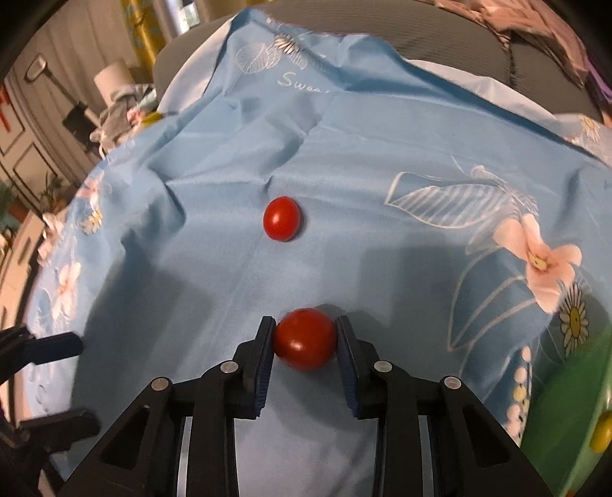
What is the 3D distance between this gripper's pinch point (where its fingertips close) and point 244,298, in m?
0.046

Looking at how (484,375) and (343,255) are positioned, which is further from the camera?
(343,255)

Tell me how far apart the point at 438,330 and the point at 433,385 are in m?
0.057

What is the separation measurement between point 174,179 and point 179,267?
8.7cm

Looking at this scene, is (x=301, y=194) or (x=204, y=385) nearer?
(x=204, y=385)

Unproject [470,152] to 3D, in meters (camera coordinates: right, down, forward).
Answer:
(0.178, -0.118, 0.187)

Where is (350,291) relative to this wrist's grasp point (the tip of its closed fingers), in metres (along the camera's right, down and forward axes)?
(0.027, -0.019, 0.011)

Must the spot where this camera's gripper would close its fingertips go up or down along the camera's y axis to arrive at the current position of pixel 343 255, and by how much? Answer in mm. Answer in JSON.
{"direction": "up", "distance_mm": 41}

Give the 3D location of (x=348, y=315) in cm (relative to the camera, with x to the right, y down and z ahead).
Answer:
(2.5, 3.1, 13.3)

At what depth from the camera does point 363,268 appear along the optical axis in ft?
0.477

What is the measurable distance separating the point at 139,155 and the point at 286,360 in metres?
0.356

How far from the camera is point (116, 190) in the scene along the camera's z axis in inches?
9.04

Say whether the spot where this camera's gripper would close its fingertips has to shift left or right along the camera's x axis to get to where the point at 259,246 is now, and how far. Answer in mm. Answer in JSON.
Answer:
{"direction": "left", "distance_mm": 33}

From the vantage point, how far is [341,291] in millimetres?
141

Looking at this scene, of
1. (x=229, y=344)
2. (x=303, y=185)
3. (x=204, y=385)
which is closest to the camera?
(x=204, y=385)

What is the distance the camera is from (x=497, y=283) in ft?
0.317

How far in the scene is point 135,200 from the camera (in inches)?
7.56

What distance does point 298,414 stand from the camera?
10.8cm

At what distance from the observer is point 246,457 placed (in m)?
0.096

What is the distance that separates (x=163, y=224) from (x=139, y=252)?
33mm

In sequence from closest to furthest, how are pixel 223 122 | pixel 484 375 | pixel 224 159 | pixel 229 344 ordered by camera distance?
pixel 484 375 < pixel 229 344 < pixel 224 159 < pixel 223 122

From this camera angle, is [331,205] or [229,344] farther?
[331,205]

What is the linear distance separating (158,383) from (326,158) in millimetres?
183

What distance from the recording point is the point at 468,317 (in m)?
0.108

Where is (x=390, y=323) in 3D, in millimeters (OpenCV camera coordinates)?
(49, 35, 126)

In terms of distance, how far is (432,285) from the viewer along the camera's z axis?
0.430 ft

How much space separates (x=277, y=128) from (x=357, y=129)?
87 mm
